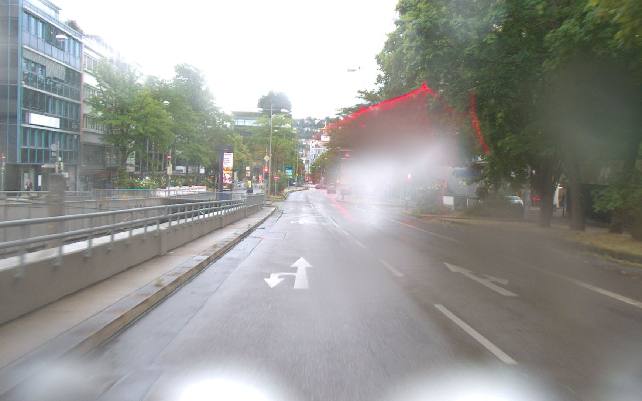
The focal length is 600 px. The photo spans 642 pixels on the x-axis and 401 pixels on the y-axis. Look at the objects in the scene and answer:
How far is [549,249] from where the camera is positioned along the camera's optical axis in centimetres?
1663

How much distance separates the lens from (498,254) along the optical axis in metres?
15.9

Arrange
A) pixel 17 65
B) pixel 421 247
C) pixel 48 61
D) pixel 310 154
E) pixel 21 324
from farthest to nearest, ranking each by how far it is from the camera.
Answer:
pixel 310 154 → pixel 48 61 → pixel 17 65 → pixel 421 247 → pixel 21 324

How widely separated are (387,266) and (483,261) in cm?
305

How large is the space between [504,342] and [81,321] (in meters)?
4.34

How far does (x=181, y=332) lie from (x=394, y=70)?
37.3 m

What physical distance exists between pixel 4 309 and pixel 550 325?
594cm

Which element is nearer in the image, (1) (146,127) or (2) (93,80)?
(1) (146,127)

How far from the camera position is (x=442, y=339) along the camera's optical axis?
620 centimetres

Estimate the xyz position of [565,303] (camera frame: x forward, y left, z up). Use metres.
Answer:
(8.66, -3.57, -1.43)

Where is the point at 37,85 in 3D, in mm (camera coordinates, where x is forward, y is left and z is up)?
(51936, 24553, 9473)

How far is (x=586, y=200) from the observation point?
2173 centimetres

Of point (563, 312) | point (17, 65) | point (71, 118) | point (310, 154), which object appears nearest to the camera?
point (563, 312)

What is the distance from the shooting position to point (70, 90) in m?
60.3

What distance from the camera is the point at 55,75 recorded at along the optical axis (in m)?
56.3

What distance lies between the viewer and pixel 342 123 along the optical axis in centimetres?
7883

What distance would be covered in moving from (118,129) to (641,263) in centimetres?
6990

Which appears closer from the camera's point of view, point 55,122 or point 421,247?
point 421,247

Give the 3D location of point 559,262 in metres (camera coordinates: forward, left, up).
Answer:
(14.17, -5.70, -1.41)

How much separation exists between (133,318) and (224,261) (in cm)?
592

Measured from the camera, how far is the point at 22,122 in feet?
163

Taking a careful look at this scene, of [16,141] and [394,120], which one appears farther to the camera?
[16,141]

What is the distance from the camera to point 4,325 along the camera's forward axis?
585cm
